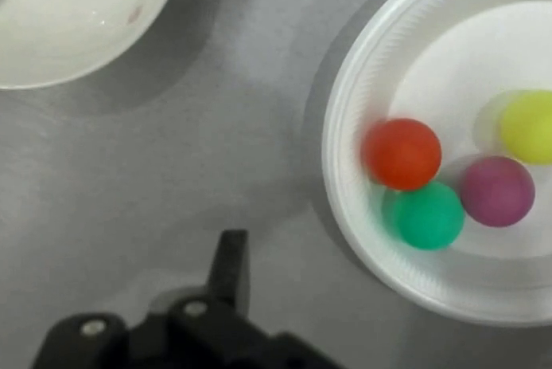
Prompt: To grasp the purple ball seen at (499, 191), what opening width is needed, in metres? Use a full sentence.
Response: The real width of the purple ball seen at (499, 191) is roughly 0.038 metres.

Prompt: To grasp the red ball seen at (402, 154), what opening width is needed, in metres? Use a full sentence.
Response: The real width of the red ball seen at (402, 154) is roughly 0.043 metres.

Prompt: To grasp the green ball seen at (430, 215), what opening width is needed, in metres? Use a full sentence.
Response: The real width of the green ball seen at (430, 215) is roughly 0.046 metres.

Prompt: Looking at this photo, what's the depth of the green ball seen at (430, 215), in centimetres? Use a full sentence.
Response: The estimated depth of the green ball seen at (430, 215) from the camera is 31.6 centimetres.

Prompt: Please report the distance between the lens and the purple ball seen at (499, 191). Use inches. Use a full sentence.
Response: From where the picture was taken, the purple ball seen at (499, 191) is about 12.1 inches away.

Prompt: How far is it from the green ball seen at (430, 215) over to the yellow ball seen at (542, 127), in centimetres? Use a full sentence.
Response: A straight line from the green ball seen at (430, 215) to the yellow ball seen at (542, 127) would be 7.2 centimetres long.

